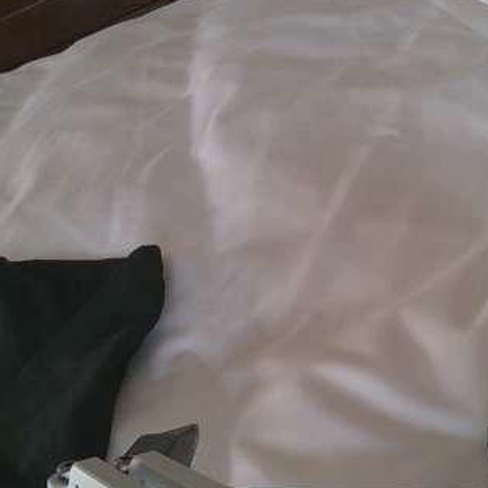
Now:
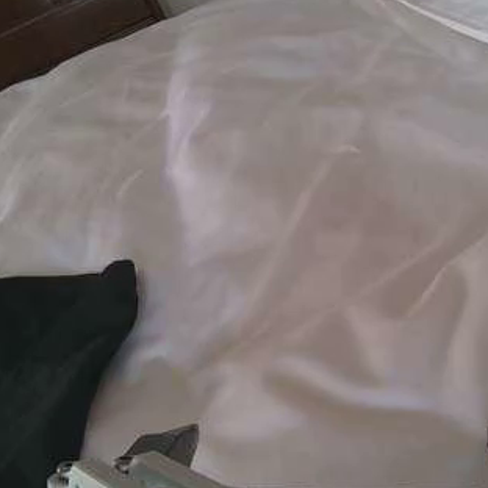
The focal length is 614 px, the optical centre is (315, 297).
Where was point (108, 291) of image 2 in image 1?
[133, 278]
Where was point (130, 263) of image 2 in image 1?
[156, 249]
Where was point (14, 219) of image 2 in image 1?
[32, 199]
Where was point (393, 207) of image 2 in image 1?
[441, 195]
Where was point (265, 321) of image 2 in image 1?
[304, 315]
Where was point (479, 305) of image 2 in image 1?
out of view
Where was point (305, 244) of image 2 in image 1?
[346, 233]
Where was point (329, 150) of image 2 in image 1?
[367, 134]
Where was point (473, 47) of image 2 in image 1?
out of view
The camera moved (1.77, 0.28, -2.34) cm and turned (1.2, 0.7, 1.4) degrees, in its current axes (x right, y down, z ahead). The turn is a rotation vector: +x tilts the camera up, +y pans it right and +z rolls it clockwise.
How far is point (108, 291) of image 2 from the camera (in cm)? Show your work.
In image 1: (133, 278)
Lens distortion: small
With the camera's turn undone = (133, 278) rotated by (-1.2, -0.7, -1.4) degrees = (125, 295)
Parallax in x = 125 - 108 = 17 px
Pixels from centre = 125 - 315 = -190 px
Depth = (focal length * move right - pixels from centre * move ahead) / parallax = (614 * 1.77 - (-190) * (-2.34)) / 17 = (1086.78 - 444.6) / 17 = 642.18 / 17 = 37.8 cm
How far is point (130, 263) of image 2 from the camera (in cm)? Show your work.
In image 1: (156, 249)
Lens distortion: small
With the camera's turn undone = (156, 249) rotated by (-1.2, -0.7, -1.4) degrees = (147, 266)
Parallax in x = 147 - 130 = 17 px
Pixels from centre = 147 - 315 = -168 px
Depth = (focal length * move right - pixels from centre * move ahead) / parallax = (614 * 1.77 - (-168) * (-2.34)) / 17 = (1086.78 - 393.12) / 17 = 693.66 / 17 = 40.8 cm
